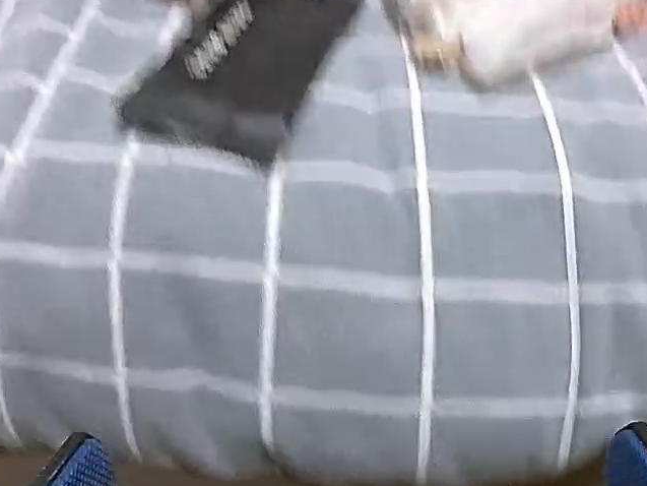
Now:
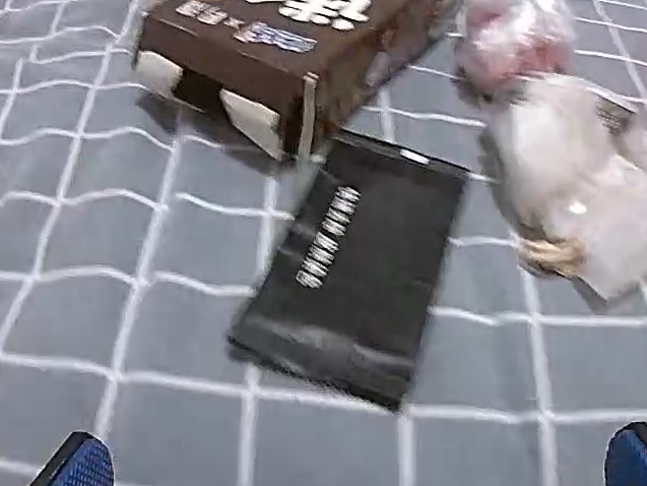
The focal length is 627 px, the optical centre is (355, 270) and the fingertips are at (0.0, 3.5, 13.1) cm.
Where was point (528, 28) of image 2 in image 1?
out of view
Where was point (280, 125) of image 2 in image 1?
out of view
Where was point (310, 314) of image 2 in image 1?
[193, 90]
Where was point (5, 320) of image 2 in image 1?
out of view
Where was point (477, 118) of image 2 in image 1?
out of view
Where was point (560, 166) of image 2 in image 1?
out of view
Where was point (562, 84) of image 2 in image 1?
out of view
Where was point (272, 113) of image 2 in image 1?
out of view
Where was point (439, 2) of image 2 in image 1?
out of view
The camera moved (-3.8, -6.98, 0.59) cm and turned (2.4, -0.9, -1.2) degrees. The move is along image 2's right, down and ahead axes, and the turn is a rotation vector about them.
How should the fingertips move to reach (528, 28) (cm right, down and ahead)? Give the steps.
In image 1: out of view, so can't triangulate
Estimated depth ≈ 26.5 cm
Right of the camera ≈ 8.0 cm
Down from the camera ≈ -11.1 cm
Offset = (right, down, depth) - fingertips = (8.0, -11.1, 26.5) - (0.0, 3.5, 13.1) = (8.0, -14.6, 13.4) cm
Between the fingers? no
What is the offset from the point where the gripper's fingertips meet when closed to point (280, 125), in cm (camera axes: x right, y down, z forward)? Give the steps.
In image 1: out of view, so can't triangulate
Estimated depth ≈ 23.0 cm
Right of the camera ≈ -2.8 cm
Down from the camera ≈ -5.5 cm
Offset = (right, down, depth) - fingertips = (-2.8, -5.5, 23.0) - (0.0, 3.5, 13.1) = (-2.8, -9.0, 9.9) cm
Between the fingers? no
